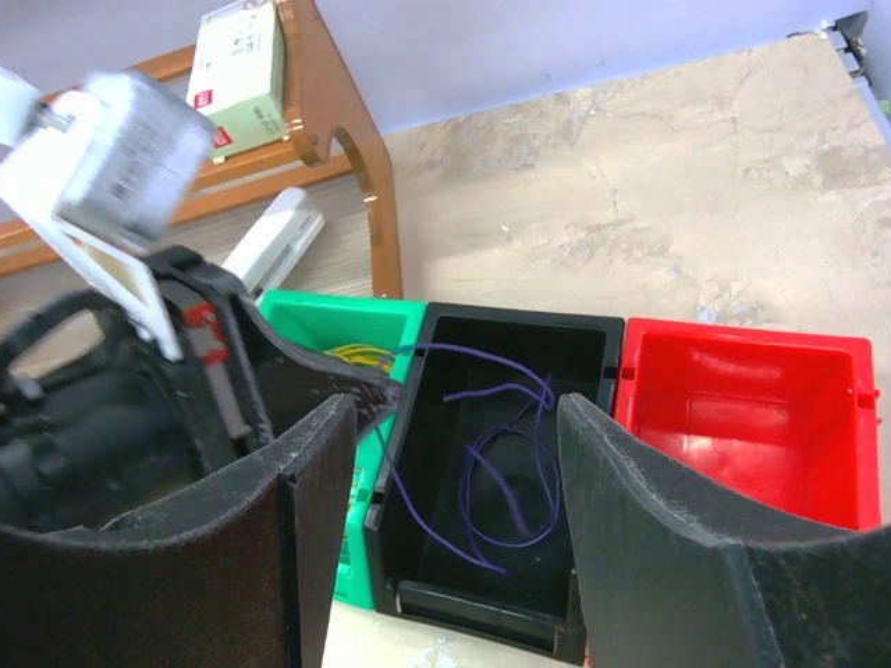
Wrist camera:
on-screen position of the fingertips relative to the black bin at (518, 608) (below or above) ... above
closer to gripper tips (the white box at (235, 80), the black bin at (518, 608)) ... the black bin
